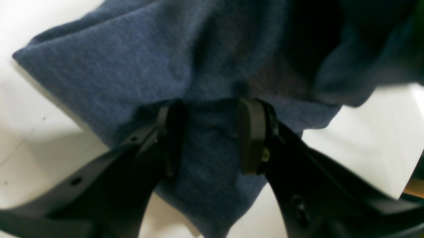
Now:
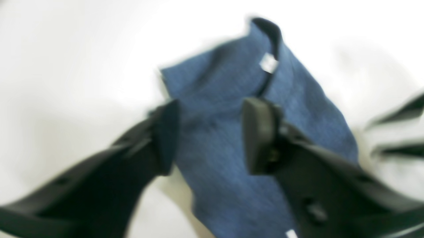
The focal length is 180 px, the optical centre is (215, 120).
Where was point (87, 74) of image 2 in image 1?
out of view
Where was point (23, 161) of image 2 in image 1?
out of view
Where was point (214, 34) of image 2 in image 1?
out of view
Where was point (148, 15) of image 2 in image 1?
out of view
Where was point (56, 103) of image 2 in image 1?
out of view
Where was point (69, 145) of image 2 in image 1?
out of view
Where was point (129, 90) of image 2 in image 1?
out of view
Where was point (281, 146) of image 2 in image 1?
on the gripper
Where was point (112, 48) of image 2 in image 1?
out of view
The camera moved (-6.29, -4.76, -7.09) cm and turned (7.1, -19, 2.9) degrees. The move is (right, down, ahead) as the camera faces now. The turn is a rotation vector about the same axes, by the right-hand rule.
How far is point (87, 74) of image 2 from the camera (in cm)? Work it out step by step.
In image 1: out of view, so can't triangulate
Depth ≈ 22.0 cm
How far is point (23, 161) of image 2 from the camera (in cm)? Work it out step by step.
In image 1: out of view, so can't triangulate
Depth ≈ 20.2 cm
